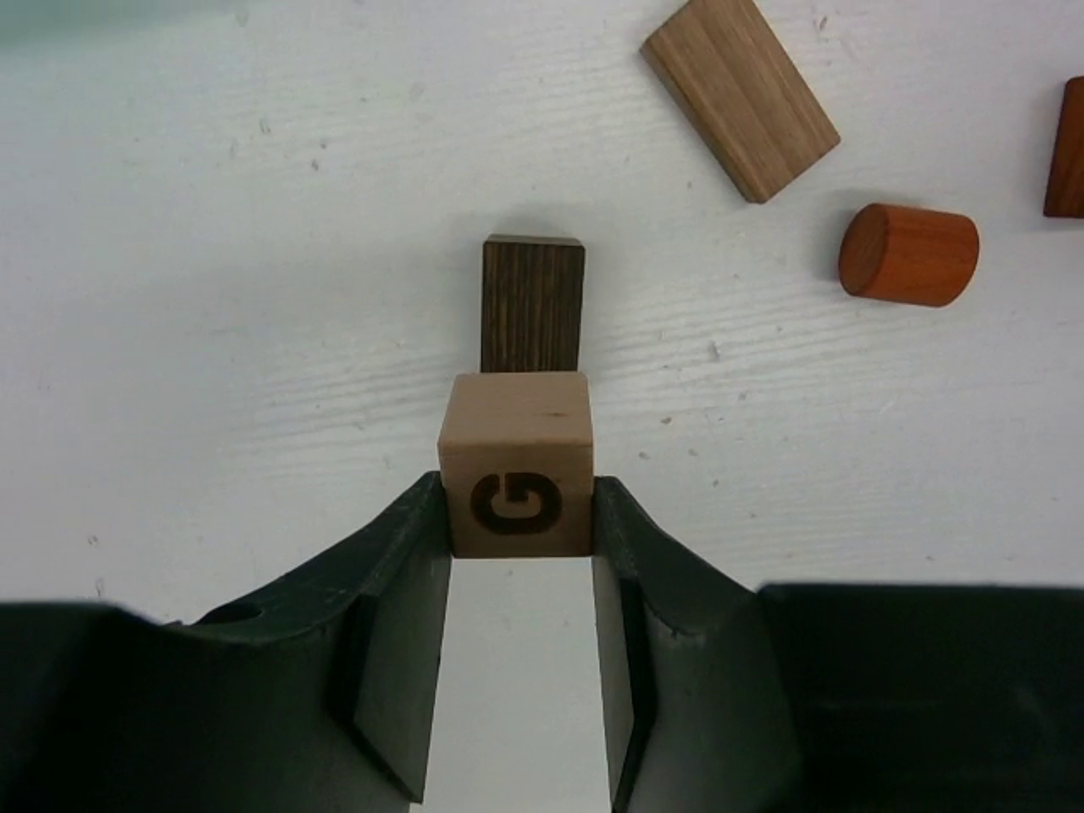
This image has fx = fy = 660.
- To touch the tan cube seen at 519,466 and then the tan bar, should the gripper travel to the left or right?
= right
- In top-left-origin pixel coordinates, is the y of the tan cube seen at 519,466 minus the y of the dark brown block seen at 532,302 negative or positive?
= positive
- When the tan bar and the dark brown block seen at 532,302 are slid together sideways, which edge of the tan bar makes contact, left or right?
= left
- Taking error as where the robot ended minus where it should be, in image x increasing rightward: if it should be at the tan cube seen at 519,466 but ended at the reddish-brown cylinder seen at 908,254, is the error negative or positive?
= positive
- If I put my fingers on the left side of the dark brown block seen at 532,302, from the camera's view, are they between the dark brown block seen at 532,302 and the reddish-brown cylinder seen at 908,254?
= no
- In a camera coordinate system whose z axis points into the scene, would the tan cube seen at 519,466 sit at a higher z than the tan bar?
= no
